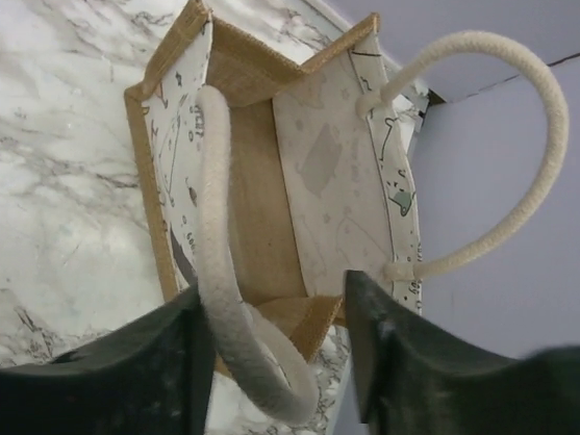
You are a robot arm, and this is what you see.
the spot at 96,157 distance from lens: 315 millimetres
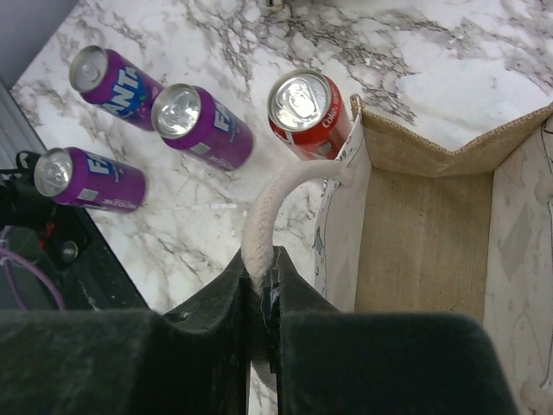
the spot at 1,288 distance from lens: 525 millimetres
